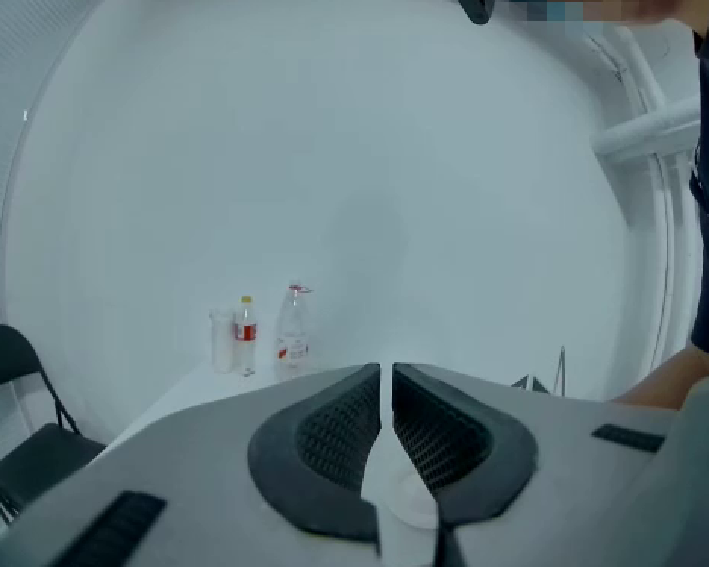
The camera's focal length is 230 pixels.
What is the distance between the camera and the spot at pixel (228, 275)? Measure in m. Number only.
0.702
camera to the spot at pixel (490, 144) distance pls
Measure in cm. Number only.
78.1
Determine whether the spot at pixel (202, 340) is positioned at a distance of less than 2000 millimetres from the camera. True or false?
True.
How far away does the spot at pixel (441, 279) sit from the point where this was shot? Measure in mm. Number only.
807
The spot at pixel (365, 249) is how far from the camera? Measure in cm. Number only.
75.9
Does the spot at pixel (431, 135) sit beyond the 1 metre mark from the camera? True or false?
False.
